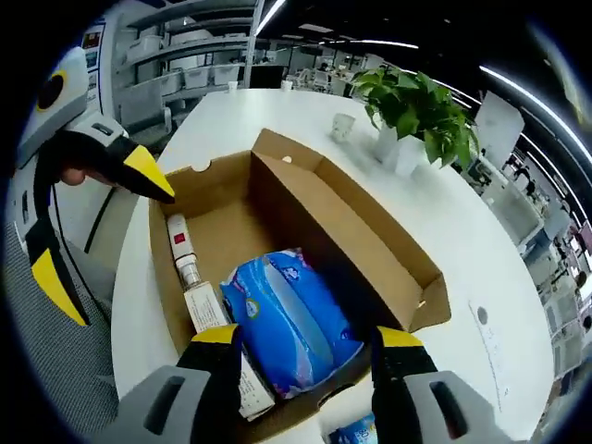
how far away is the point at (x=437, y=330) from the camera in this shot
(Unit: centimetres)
22.3cm
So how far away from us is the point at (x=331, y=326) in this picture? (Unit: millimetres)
160mm
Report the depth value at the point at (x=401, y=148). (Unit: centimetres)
43.3cm
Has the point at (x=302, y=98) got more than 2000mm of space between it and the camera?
no
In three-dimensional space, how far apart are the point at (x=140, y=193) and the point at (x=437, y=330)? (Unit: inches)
14.9in
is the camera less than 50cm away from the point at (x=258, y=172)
yes
